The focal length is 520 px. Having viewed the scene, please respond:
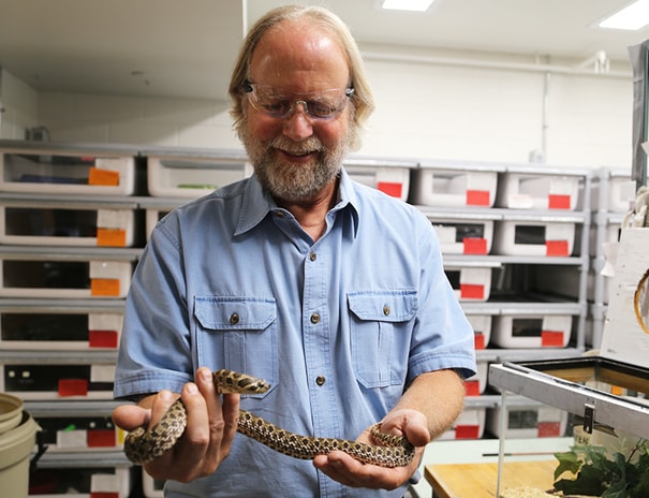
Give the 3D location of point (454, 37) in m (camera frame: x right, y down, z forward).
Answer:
(0.97, -1.59, 3.91)

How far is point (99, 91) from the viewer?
11.8 ft

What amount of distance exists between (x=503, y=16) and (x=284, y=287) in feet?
10.1

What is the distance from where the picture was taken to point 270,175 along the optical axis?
1.26 m

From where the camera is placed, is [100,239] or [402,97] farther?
[402,97]

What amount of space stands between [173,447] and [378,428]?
43cm

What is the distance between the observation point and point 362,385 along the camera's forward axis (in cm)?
122

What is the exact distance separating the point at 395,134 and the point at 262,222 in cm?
308

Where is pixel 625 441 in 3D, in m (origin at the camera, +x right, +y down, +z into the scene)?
(0.66, 0.42, 1.15)

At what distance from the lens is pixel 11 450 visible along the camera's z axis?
2.10 metres

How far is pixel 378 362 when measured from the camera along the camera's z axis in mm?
1235

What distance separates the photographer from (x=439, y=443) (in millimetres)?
2115

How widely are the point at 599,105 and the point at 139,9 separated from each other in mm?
3856

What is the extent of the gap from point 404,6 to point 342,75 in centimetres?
245

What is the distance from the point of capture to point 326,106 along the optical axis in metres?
1.20

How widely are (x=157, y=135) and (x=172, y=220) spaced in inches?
108

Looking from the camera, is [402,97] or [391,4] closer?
[391,4]

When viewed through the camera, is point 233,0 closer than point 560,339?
Yes

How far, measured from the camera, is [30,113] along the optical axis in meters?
3.52

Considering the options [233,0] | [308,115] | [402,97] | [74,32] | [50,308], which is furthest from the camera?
[402,97]

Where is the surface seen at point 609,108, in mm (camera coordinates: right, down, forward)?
(2386, -1171, 4367)

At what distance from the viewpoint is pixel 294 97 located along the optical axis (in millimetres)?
1179

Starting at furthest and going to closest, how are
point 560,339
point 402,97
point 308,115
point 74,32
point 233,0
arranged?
1. point 402,97
2. point 560,339
3. point 74,32
4. point 233,0
5. point 308,115
